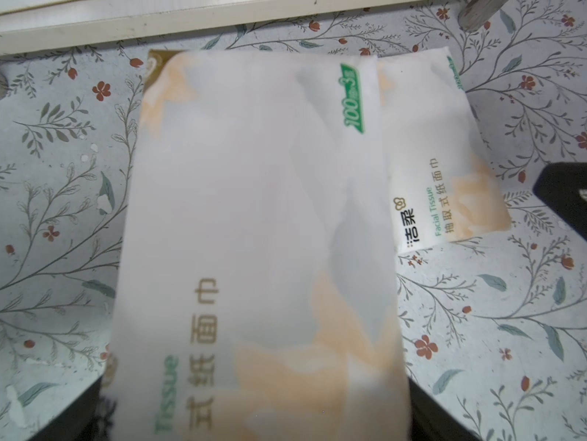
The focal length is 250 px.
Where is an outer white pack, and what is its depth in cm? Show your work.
Position in the image: (446, 203)
Edges: (412, 53), (455, 240)
Size in pixels = sqrt((455 - 412)**2 + (240 - 53)**2) = 192 px
Real size ~ 12.6 cm
Depth = focal length * real size / size in pixels = 250 * 12.6 / 192 = 16.4 cm
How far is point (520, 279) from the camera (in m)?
0.21
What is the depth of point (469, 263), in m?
0.21
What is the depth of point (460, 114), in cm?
16.9
